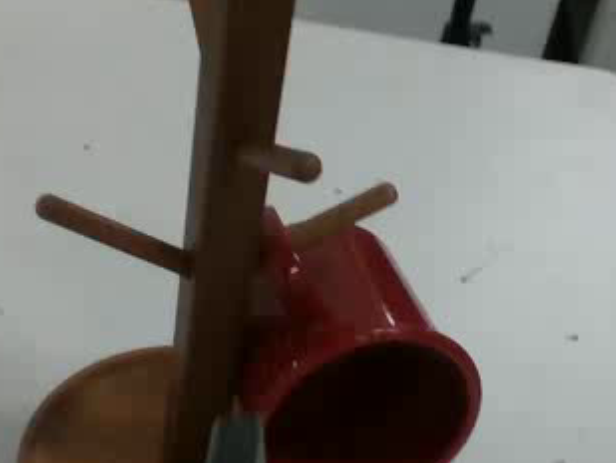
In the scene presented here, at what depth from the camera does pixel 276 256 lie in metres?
0.446

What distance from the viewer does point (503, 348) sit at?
2.121 feet

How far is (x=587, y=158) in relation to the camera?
80.6 centimetres

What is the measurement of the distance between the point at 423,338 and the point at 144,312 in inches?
8.45

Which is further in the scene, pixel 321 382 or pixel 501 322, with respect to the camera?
pixel 501 322

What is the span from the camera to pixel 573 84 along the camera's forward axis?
0.880m

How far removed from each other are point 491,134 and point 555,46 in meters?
0.923

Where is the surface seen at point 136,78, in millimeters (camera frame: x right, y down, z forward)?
(-111, -98, 789)

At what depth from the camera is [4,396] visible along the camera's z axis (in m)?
0.566

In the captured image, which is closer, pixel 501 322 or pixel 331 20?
pixel 501 322

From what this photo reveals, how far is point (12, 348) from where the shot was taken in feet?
1.935

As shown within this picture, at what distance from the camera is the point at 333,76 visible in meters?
0.833

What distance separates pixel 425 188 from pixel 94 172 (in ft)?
0.661

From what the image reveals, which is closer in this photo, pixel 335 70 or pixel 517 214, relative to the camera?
pixel 517 214

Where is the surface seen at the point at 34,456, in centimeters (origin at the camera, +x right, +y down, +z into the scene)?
(-11.6, 9.6, 51.2)

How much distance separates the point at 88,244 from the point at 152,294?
0.050 m

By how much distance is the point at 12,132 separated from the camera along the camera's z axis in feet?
2.374
